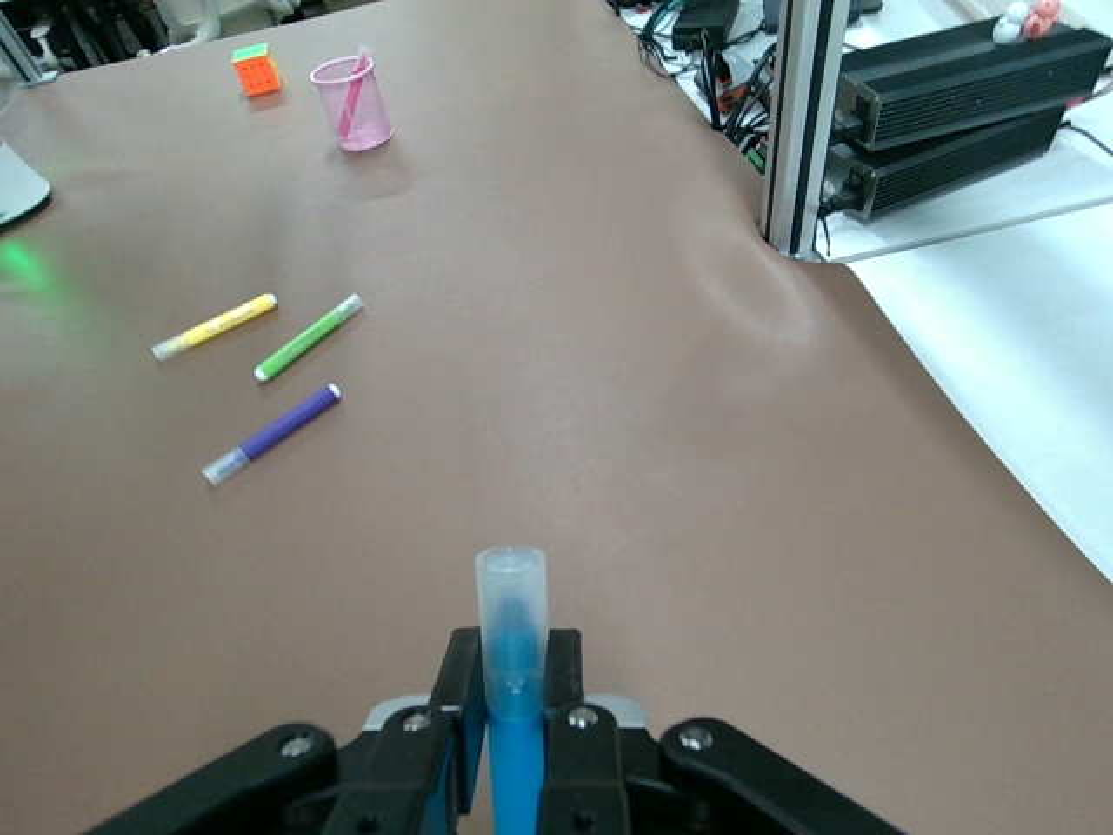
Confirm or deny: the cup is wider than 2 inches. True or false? True
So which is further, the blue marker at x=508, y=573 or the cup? The cup
